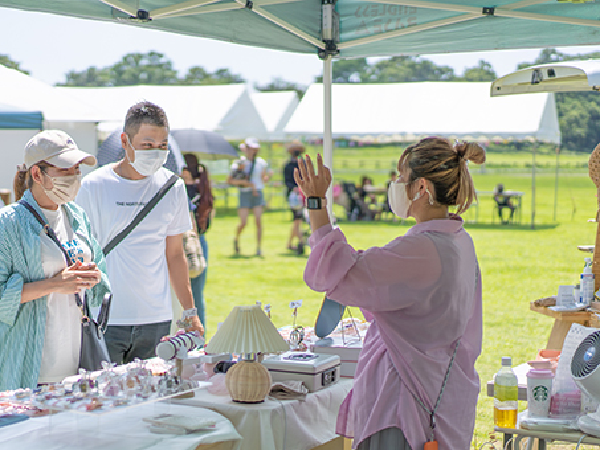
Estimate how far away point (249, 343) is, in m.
2.318
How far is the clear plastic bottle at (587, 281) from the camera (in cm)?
400.8
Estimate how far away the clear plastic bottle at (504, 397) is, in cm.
274.2
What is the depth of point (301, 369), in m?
2.541
